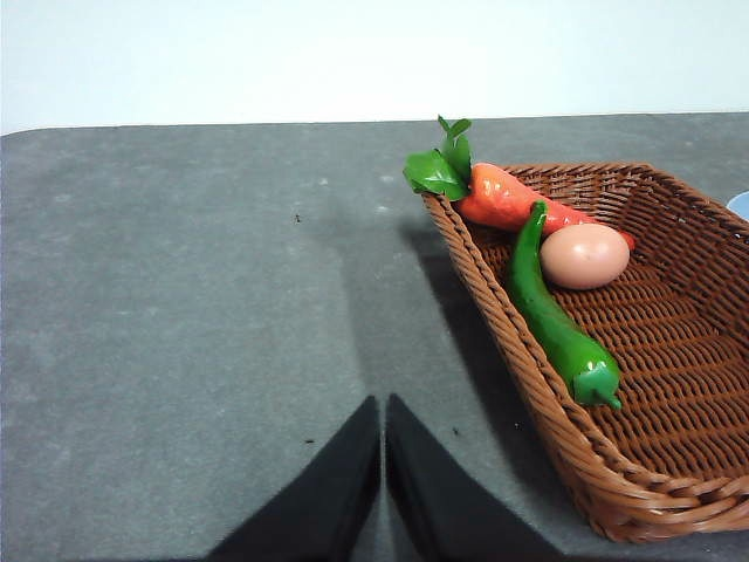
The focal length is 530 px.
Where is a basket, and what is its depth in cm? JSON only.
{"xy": [655, 353], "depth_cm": 31.6}
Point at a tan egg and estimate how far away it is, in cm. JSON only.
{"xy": [584, 256], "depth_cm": 34.2}
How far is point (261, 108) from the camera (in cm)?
71.6
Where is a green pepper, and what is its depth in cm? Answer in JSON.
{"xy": [556, 322], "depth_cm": 28.2}
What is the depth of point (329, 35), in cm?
67.8
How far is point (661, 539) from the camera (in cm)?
21.8
